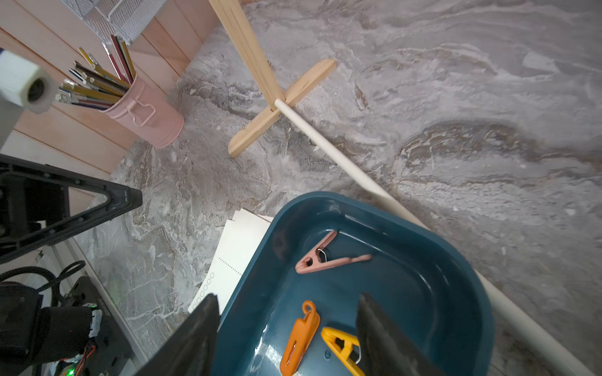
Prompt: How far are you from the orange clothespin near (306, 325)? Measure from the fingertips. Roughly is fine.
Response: Around 125 mm

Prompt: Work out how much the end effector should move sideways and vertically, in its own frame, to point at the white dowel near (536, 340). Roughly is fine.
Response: Right: 170 mm, down: 66 mm

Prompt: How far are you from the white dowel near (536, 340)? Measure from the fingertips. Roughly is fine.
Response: Around 184 mm

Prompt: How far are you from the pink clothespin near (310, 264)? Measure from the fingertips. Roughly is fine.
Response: Around 149 mm

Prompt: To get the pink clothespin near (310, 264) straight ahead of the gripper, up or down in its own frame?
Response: Down

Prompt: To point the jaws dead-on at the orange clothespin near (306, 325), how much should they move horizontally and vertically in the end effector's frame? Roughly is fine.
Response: Right: 15 mm, down: 109 mm

